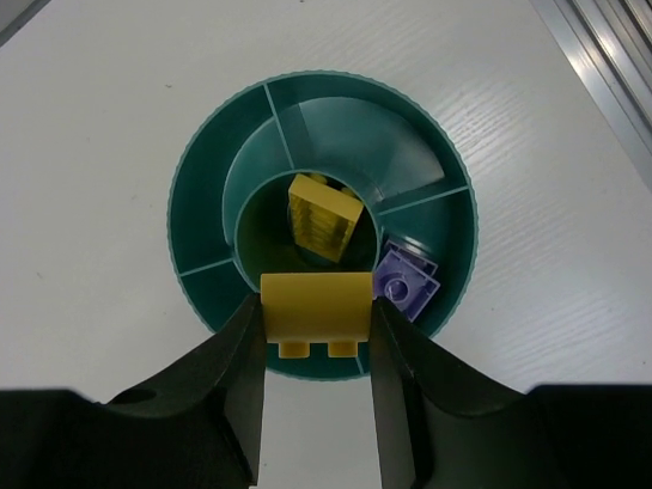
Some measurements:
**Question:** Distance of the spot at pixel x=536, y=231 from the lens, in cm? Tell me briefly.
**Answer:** Close to 30 centimetres.

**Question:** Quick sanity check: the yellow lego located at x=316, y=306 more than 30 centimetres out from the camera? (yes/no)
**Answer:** no

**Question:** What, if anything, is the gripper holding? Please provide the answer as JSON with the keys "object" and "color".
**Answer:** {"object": "toy brick", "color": "yellow"}

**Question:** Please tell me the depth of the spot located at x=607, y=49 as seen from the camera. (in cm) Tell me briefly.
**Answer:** The camera is 28 centimetres from the spot located at x=607, y=49.

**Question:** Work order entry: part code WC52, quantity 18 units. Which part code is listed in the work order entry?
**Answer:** The part code listed in the work order entry is WC52.

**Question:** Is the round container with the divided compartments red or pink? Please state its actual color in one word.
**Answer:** Green

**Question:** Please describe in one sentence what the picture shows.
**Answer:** A black gripper holds a toy brick above a round green container with several compartments, which has other toy bricks inside it and stands on a pale surface.

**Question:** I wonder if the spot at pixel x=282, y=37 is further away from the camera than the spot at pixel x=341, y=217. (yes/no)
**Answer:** yes

